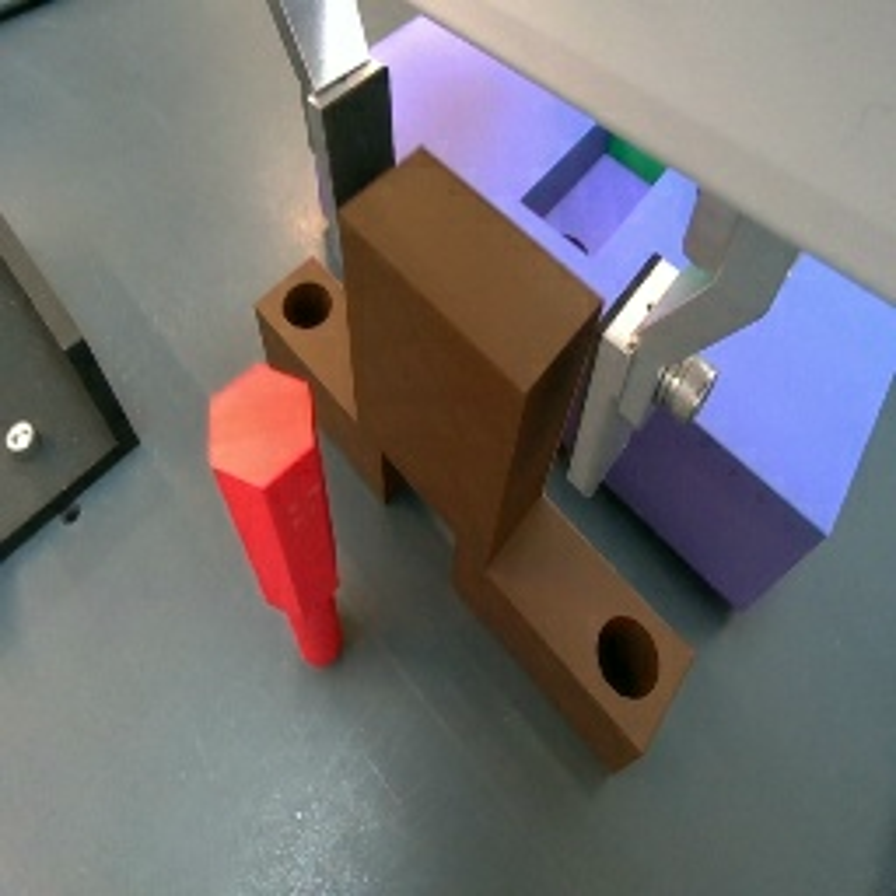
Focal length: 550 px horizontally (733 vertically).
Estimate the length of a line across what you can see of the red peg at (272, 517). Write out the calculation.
Actual size ~ 1.9 cm
Edge pixels: (237, 523), (327, 508)
Size in pixels = sqrt((327 - 237)**2 + (523 - 508)**2) = 91 px
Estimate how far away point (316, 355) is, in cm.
20.5
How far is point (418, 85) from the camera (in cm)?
23.8
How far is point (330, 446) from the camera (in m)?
0.224
